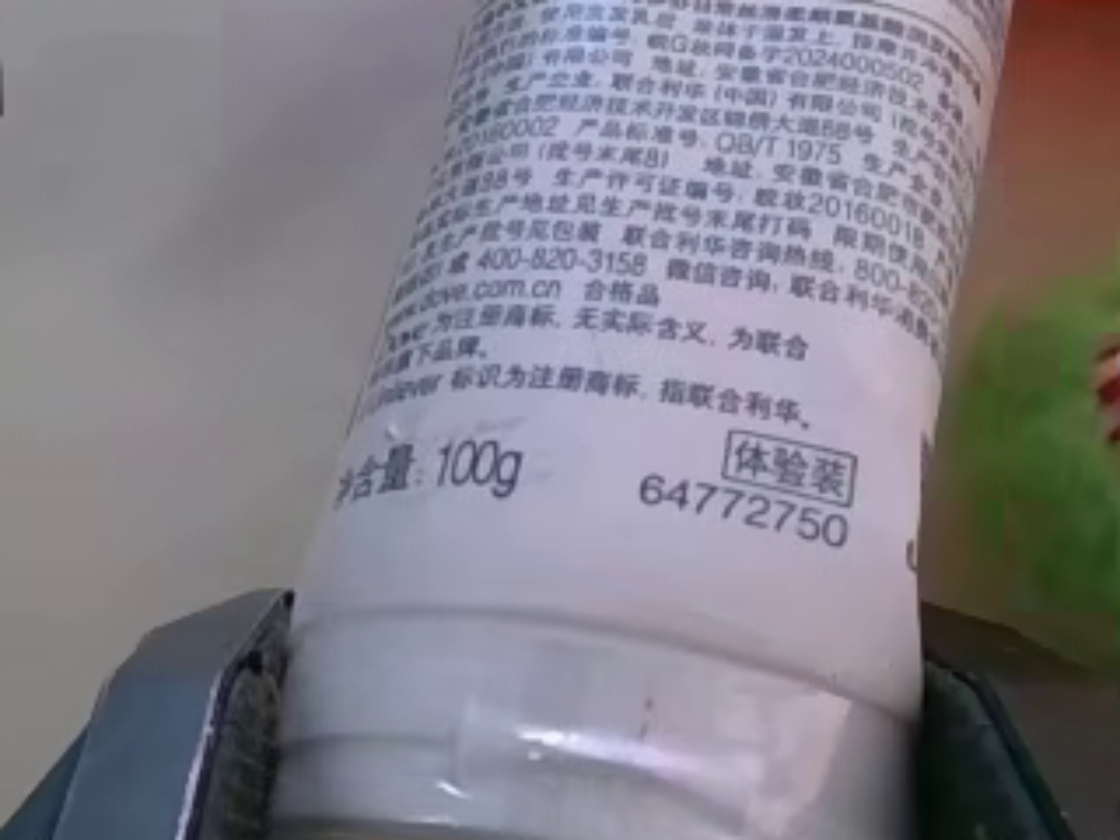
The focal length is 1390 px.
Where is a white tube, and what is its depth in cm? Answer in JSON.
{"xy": [603, 712], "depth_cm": 7.3}
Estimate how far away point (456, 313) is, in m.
0.091
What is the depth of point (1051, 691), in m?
0.076
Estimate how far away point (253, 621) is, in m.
0.087
